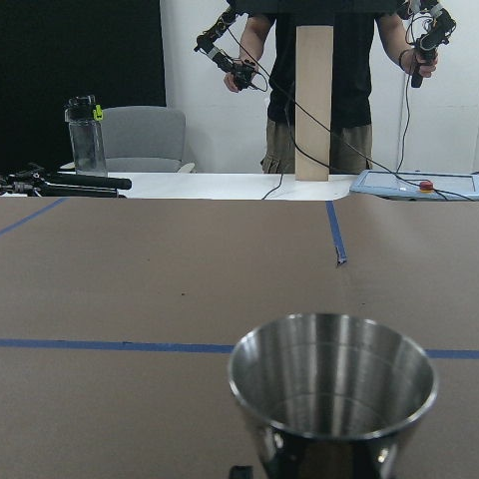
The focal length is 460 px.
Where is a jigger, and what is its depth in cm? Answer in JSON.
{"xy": [333, 389], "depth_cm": 13.9}
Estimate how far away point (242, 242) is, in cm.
53.0
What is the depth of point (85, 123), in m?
1.010
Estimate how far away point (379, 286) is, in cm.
41.9
